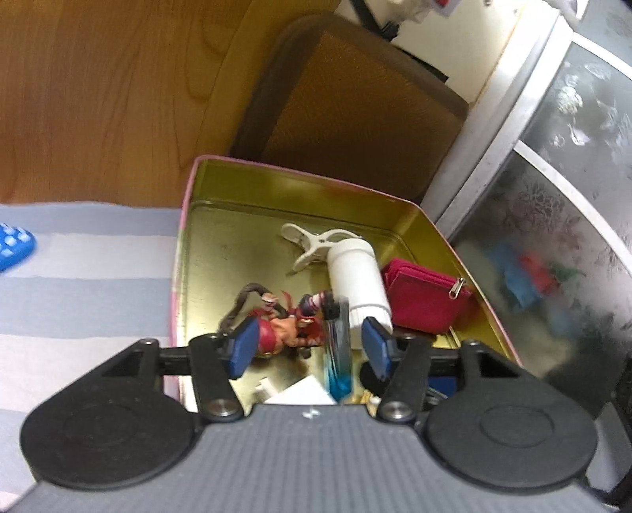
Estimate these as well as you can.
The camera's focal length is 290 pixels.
the spot at (x=366, y=20) distance from viewpoint	262 mm.
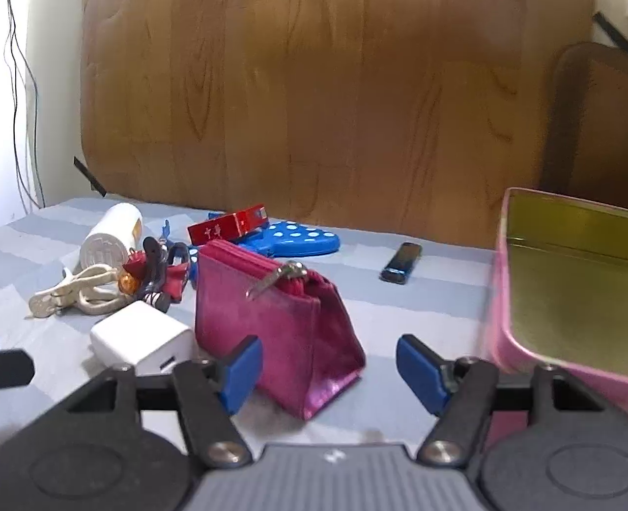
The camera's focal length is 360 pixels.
the spot at (x=497, y=29) distance from viewpoint	301 mm.
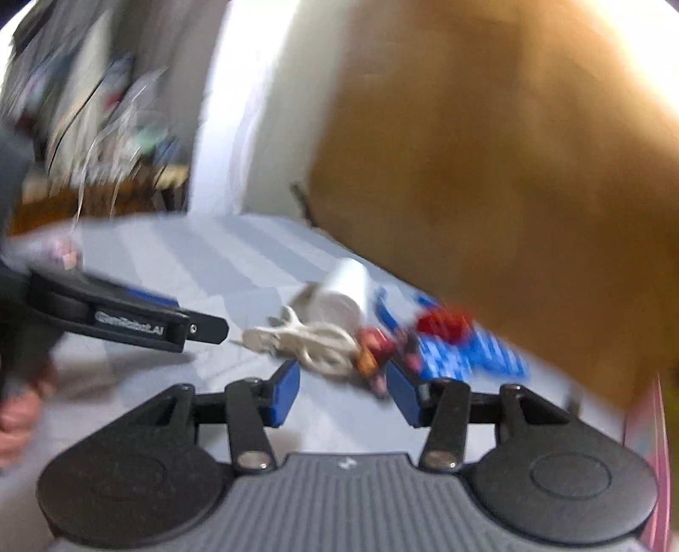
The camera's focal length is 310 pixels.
the spot at (x=275, y=363) distance from viewpoint	233 mm.
